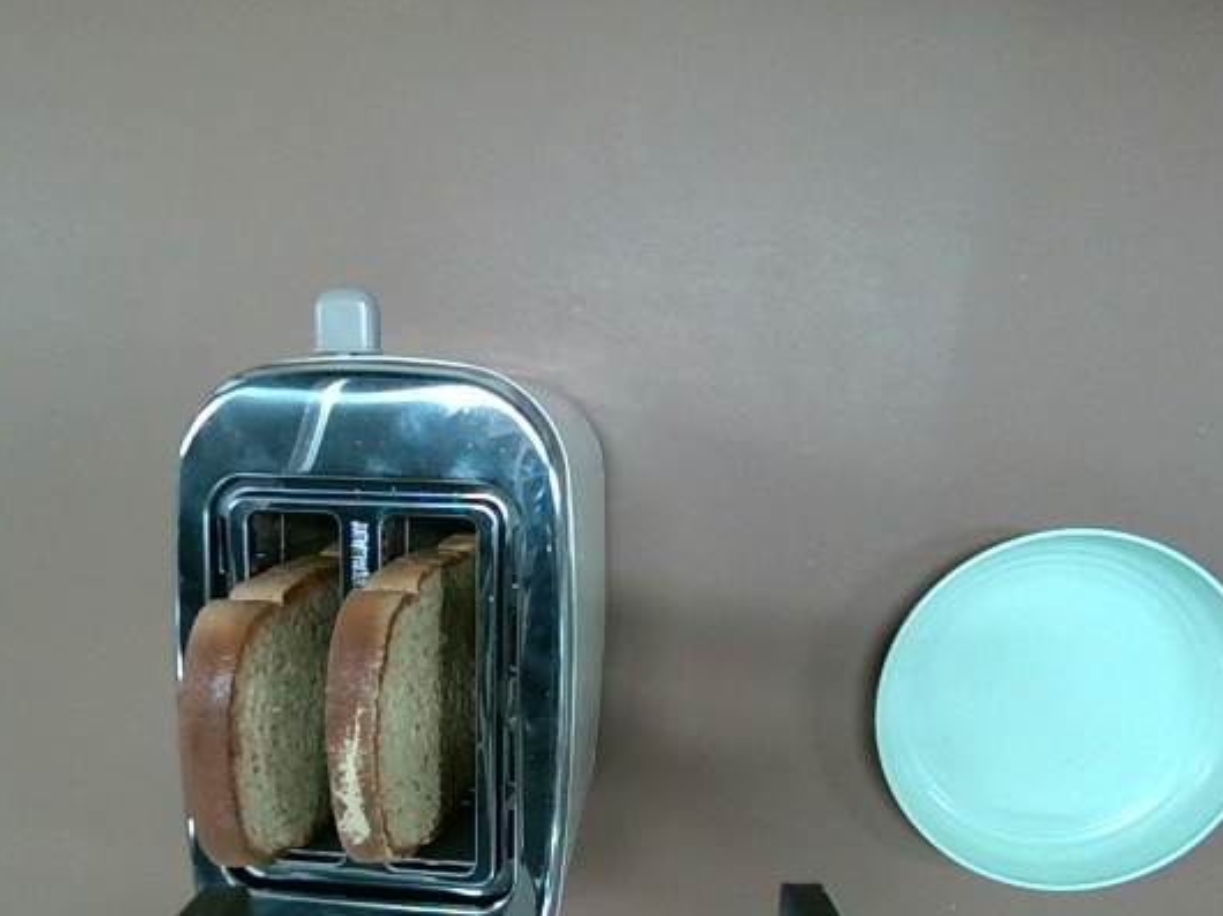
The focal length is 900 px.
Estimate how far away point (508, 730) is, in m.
0.337
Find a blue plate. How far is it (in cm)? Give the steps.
Pixel: (1071, 700)
Edge pixels: (1073, 529), (1073, 889)
Apparent span = 889 − 529 = 360 px
Physical span ≈ 19.7 cm
Depth = focal length × physical span / apparent span = 900 × 19.7 / 360 = 49.2 cm
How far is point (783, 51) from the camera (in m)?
0.455
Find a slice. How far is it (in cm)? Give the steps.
Pixel: (252, 702)
Edge pixels: (249, 863), (264, 572)
Apparent span = √((264 − 249)² + (863 − 572)²) = 291 px
Physical span ≈ 10.3 cm
Depth = focal length × physical span / apparent span = 900 × 10.3 / 291 = 31.9 cm
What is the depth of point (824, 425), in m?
0.482
